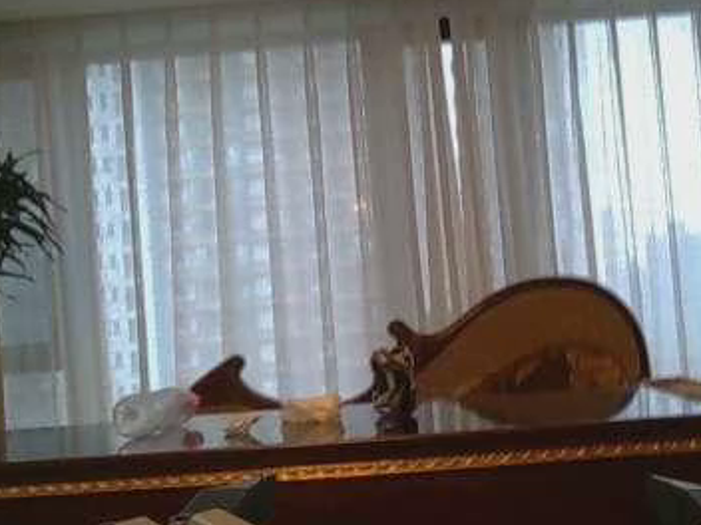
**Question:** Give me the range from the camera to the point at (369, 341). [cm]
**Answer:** 309.2 cm

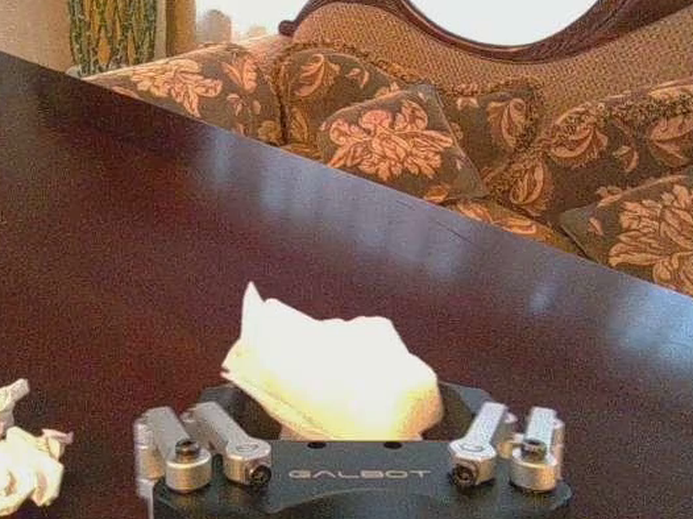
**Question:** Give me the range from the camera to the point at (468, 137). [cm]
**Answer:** 128.3 cm

